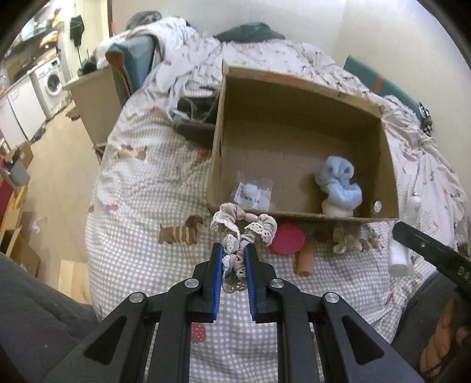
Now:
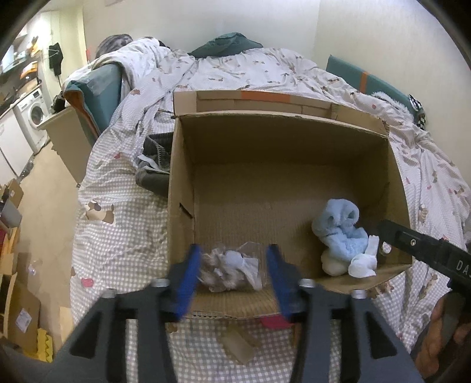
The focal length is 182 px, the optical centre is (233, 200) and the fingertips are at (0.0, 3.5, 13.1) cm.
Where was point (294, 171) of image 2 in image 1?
[305, 135]
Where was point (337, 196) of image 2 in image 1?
[337, 155]
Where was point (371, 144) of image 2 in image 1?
[367, 123]
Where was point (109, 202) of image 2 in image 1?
[143, 144]
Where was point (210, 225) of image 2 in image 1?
[234, 163]
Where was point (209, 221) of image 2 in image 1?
[234, 160]
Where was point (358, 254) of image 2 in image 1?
[352, 203]
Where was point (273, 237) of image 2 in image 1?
[284, 180]
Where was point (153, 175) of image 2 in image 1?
[189, 123]
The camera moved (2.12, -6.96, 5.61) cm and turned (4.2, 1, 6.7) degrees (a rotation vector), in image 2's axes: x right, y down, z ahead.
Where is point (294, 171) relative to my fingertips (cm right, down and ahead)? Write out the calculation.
Same point in image 1: (305, 135)
Lens distortion: too large to triangulate
Estimated depth ≈ 26.3 cm
Right of the camera ≈ 9.3 cm
Down from the camera ≈ -4.4 cm
Offset = (right, down, depth) - fingertips = (9.3, -4.4, 26.3) - (0.0, 3.5, 13.1) = (9.3, -7.9, 13.2) cm
If I closed now, would that point be between the fingertips? no
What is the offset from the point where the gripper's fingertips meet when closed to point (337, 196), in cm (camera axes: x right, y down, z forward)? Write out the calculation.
Same point in image 1: (337, 155)
Lens distortion: too large to triangulate
Estimated depth ≈ 25.6 cm
Right of the camera ≈ 16.7 cm
Down from the camera ≈ -0.7 cm
Offset = (right, down, depth) - fingertips = (16.7, -0.7, 25.6) - (0.0, 3.5, 13.1) = (16.7, -4.2, 12.5) cm
If I closed now, would that point be between the fingertips? no
